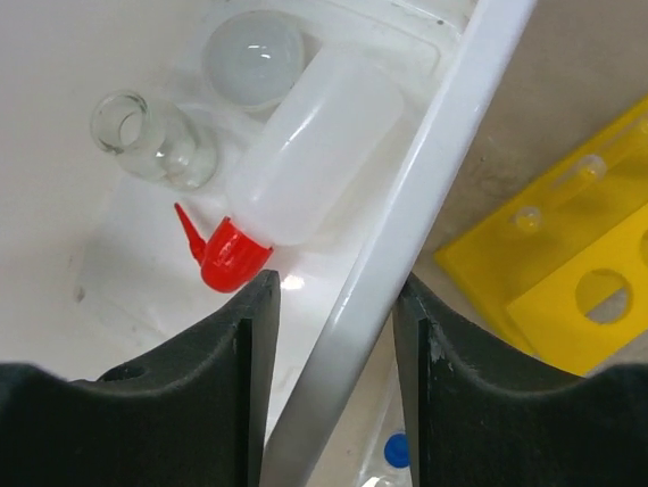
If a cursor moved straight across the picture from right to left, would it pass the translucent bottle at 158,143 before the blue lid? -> no
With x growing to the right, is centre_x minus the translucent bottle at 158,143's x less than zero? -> no
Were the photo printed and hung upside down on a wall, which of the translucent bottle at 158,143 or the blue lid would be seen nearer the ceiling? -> the blue lid
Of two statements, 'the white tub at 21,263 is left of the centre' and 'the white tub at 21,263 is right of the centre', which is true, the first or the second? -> the first
